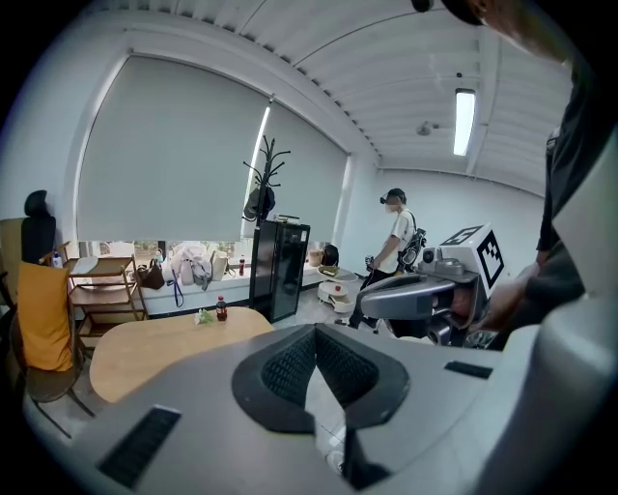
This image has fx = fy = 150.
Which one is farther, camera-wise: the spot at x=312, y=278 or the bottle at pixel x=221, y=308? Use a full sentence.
In this photo, of the spot at x=312, y=278 and the bottle at pixel x=221, y=308, the more distant one is the spot at x=312, y=278.
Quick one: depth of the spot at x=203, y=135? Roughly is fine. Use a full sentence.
The spot at x=203, y=135 appears at a camera distance of 1.0 m.
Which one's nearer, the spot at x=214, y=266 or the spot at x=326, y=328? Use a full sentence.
Of the two, the spot at x=214, y=266 and the spot at x=326, y=328, the one nearest the camera is the spot at x=326, y=328.
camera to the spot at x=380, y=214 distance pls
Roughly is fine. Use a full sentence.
The photo places the spot at x=380, y=214 at a depth of 3.0 m.
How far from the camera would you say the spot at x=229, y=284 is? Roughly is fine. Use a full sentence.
The distance between the lens and the spot at x=229, y=284 is 1.4 m.
